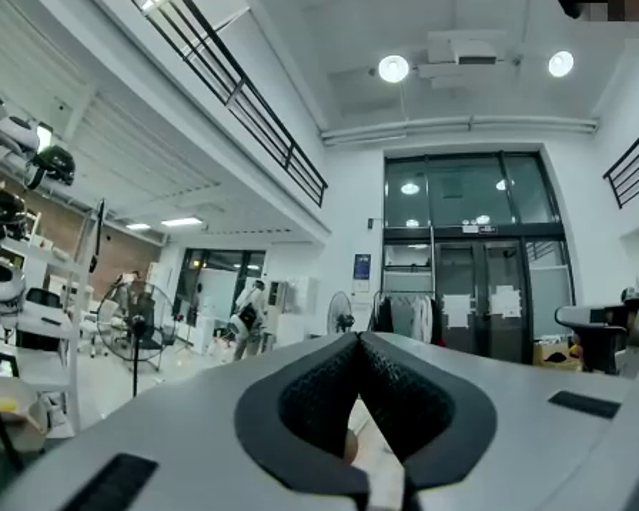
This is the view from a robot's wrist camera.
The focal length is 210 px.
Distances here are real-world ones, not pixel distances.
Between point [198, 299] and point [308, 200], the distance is 4.83 m.
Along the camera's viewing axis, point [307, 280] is 4.04 m out.
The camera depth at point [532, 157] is 3.32 m.
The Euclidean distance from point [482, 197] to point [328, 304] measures 3.98 m.
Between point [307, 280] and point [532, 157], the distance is 5.99 m.
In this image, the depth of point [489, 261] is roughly 3.36 m.
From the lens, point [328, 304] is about 4.12 m away.
